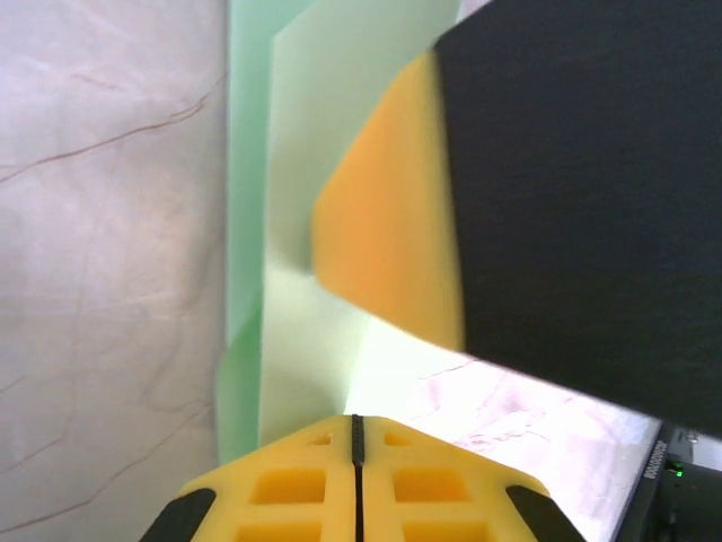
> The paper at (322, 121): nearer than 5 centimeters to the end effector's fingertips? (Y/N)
N.
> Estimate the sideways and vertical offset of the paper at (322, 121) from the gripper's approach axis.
0.8 centimeters left; 5.8 centimeters up.
